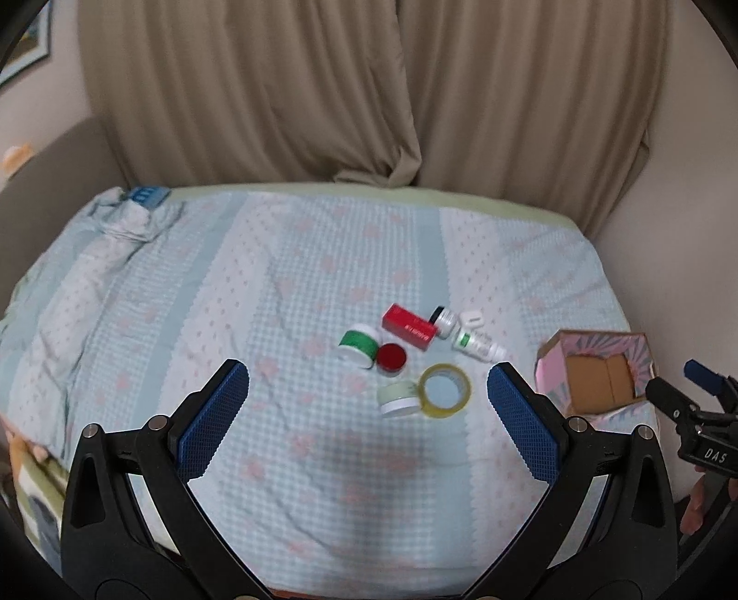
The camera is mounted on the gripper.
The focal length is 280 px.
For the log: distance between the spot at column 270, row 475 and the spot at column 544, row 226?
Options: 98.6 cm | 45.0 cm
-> 98.6 cm
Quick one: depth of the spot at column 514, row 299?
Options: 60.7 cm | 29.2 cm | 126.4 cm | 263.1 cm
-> 60.7 cm
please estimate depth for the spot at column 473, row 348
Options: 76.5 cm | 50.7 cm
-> 50.7 cm
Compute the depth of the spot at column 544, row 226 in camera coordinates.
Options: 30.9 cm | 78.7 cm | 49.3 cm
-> 78.7 cm
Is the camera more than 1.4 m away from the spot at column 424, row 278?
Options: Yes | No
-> No
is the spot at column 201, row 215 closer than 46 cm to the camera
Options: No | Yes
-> No
